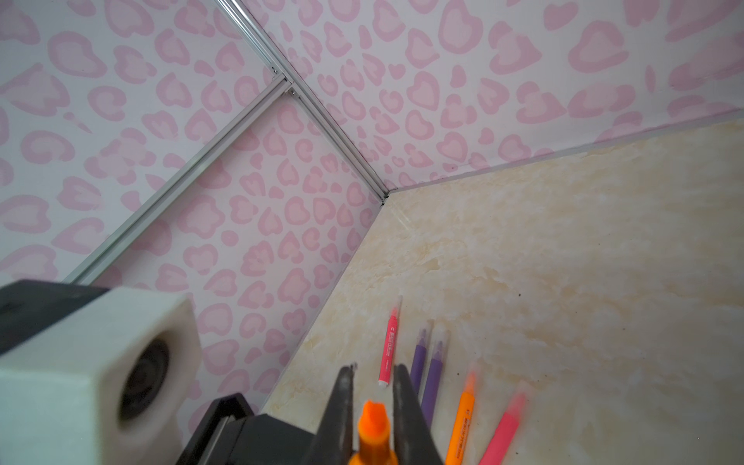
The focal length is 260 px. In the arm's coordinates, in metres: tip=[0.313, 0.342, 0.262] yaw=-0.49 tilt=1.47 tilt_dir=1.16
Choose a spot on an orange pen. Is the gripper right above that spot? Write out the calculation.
Orange pen: at (374, 428)
Spot straight below the gripper: (366, 382)
Error right in the picture ≈ 0.014 m
Error up in the picture ≈ -0.021 m
Picture right, in the arm's axes = (cos(yaw), sin(yaw)) = (cos(-0.49), sin(-0.49)) = (0.882, -0.471)
Picture up, in the arm's axes = (-sin(yaw), cos(yaw)) = (0.471, 0.882)
Move = error right × picture right + error up × picture up = 0.014 × (0.882, -0.471) + (-0.021) × (0.471, 0.882) = (0.002, -0.025) m
Target = tip + move = (0.313, 0.342) + (0.002, -0.025) = (0.315, 0.317) m
Distance to move = √(0.002² + (-0.025)²) = 0.025 m
Lined up (within 0.02 m)? 0.025 ≥ 0.02, so no
